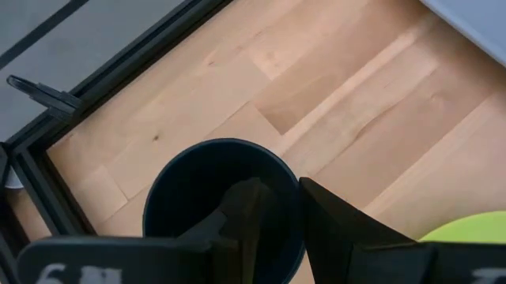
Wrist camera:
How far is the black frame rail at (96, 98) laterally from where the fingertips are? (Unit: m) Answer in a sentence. For the fingers to line up with the black frame rail at (96, 98), the hand should shift 0.166m to the left.
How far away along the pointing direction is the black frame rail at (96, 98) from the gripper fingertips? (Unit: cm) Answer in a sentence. The fingertips would draw level with the black frame rail at (96, 98) after a forward move of 15.3cm.
